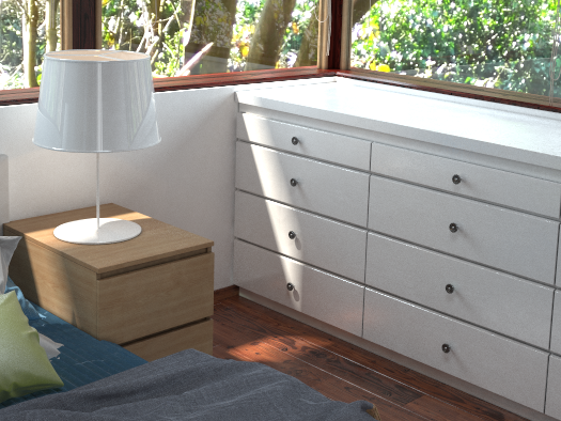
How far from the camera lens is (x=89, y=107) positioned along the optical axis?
287cm

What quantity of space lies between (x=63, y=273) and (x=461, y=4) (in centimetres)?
193

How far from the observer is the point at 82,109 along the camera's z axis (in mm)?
2867

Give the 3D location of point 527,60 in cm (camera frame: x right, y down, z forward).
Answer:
(97, -59, 358)

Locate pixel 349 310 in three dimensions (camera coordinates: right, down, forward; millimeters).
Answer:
(262, 369, 3528)

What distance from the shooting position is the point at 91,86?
286 centimetres

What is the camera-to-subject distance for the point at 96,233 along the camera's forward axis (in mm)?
3097

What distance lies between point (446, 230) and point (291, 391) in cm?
106

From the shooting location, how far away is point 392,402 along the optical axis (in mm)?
3148

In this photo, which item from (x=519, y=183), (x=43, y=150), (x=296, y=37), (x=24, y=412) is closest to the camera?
(x=24, y=412)

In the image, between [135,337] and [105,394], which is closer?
[105,394]

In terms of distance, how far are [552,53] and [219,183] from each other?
1.44 m

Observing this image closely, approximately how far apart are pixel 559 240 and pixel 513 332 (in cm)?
36

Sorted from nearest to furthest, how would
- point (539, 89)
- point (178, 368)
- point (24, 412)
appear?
point (24, 412) → point (178, 368) → point (539, 89)

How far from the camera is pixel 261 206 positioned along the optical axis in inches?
150

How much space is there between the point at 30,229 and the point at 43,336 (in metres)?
0.49

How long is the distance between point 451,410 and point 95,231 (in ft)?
4.26

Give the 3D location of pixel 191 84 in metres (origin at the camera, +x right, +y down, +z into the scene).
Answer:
(-0.35, -0.50, 3.70)

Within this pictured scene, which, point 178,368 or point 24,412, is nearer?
point 24,412

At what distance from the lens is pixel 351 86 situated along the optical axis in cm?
410

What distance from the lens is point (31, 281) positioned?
10.3ft

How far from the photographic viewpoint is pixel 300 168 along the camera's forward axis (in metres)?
3.60

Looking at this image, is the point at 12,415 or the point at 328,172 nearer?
the point at 12,415
